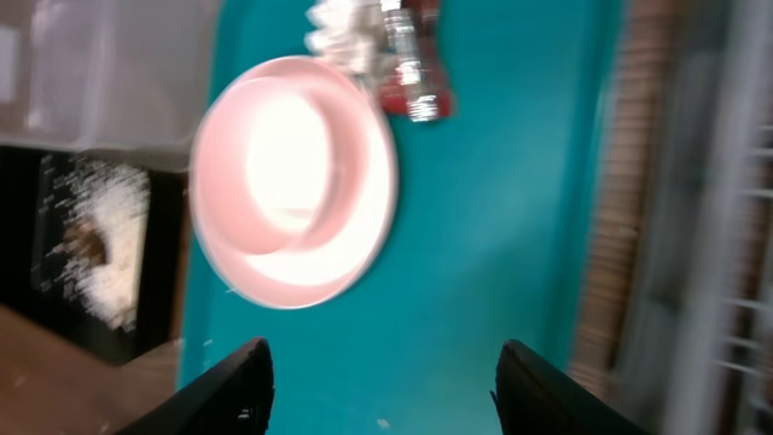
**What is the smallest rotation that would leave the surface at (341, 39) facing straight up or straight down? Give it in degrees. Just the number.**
39

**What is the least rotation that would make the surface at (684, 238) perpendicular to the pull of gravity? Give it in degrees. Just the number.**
64

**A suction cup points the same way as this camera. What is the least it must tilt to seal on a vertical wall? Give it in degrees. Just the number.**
65

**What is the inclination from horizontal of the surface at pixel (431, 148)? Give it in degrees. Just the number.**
0

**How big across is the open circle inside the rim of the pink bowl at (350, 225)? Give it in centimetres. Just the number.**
11.2

